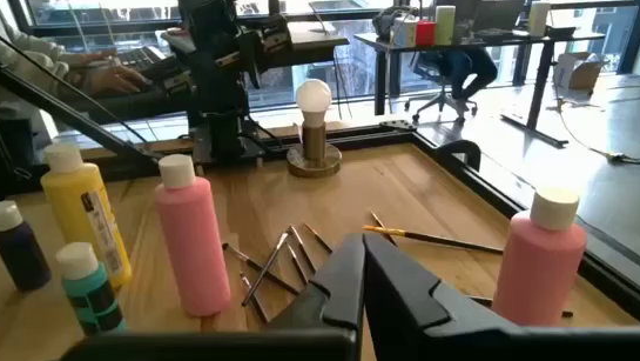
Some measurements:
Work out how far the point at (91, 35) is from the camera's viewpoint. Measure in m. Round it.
Approx. 3.22 meters.
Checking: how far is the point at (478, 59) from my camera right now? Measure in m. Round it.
Approx. 2.91 meters.
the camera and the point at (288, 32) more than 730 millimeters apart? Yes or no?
No.
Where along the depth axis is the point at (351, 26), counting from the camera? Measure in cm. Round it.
Approx. 353 centimeters.
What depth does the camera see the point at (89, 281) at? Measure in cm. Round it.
Approx. 33 centimeters.
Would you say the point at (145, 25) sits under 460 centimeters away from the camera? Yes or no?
Yes.
